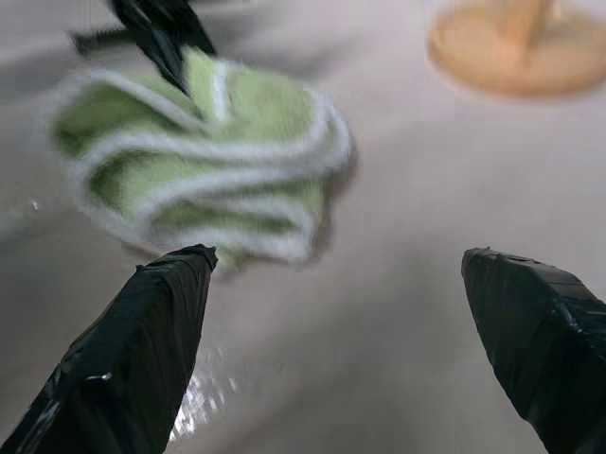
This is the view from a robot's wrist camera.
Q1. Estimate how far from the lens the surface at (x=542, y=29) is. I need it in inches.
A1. 10.1 inches

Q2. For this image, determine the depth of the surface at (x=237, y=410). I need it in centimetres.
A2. 13.0 centimetres

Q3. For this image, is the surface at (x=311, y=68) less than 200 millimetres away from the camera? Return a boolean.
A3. false

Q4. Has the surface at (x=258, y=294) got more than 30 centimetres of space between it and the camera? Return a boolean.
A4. false

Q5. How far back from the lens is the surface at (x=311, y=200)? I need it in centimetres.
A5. 18.3 centimetres

